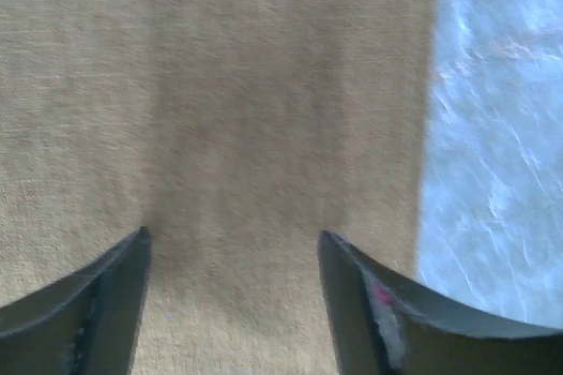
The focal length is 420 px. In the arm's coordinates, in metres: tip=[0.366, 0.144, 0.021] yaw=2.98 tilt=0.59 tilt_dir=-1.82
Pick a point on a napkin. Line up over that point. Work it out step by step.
Napkin: at (508, 118)
Where the gripper would land: (232, 232)
Gap right in the picture ≈ 0.102 m
Gap up in the picture ≈ 0.042 m
Picture right, in the arm's axes = (cos(yaw), sin(yaw)) = (cos(2.98), sin(2.98)) = (-0.987, 0.161)
Picture up, in the arm's axes = (-sin(yaw), cos(yaw)) = (-0.161, -0.987)
Move = gap right × picture right + gap up × picture up = 0.102 × (-0.987, 0.161) + 0.042 × (-0.161, -0.987) = (-0.107, -0.025) m
Goal = tip + move = (0.366, 0.144) + (-0.107, -0.025) = (0.259, 0.119) m
Distance to move = √((-0.107)² + (-0.025)²) = 0.110 m
Lined up to begin with (within 0.02 m)? 0.110 ≥ 0.02, so no
